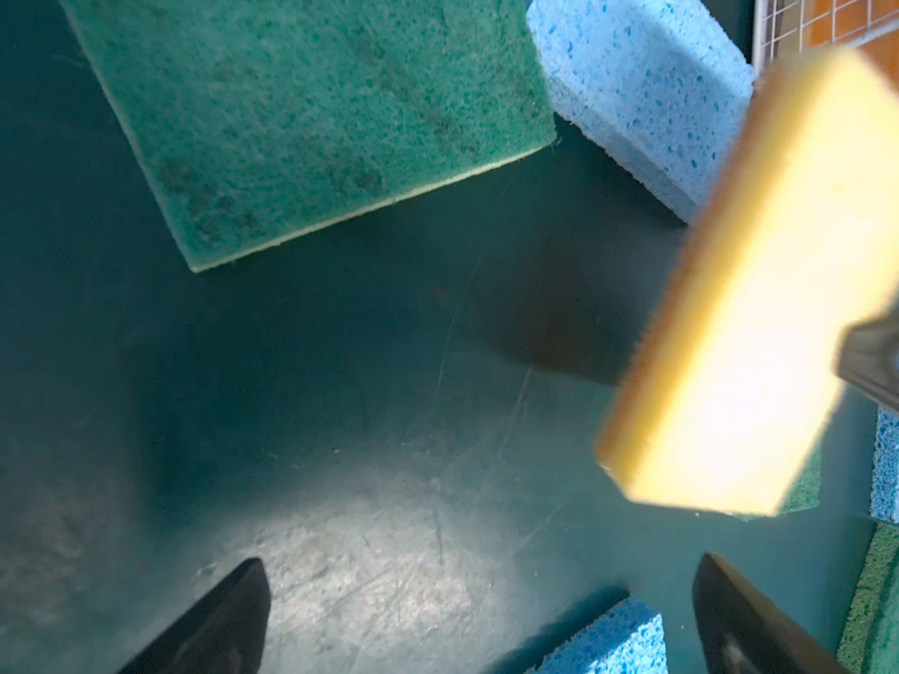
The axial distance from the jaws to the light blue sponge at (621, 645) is 3.3 cm.
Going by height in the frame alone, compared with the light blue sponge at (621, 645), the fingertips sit higher.
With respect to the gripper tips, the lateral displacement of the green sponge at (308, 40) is 4.2 cm left.
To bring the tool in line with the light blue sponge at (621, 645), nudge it right.
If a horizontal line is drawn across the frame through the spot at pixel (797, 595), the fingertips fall above it.
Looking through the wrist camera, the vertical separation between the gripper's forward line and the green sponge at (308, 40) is 9.4 cm up.
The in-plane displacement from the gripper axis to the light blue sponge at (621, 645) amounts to 5.4 cm right and 9.8 cm down.
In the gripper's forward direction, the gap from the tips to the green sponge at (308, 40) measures 5.9 cm.
